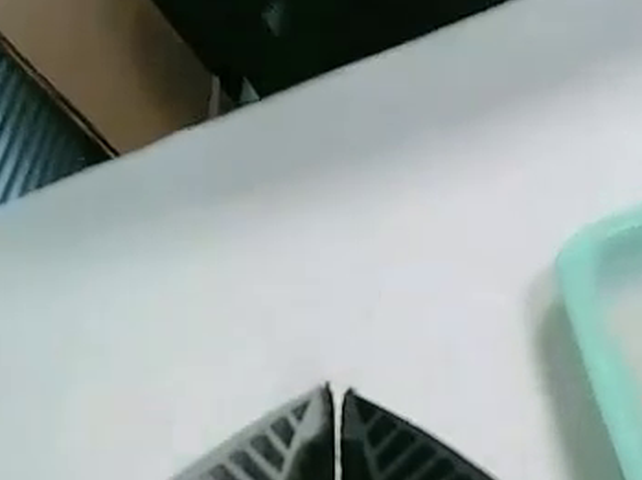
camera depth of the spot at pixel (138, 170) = 19.3 inches.
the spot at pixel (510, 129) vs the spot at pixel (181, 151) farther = The spot at pixel (181, 151).
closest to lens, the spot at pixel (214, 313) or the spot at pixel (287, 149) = The spot at pixel (214, 313).
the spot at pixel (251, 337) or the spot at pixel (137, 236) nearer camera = The spot at pixel (251, 337).
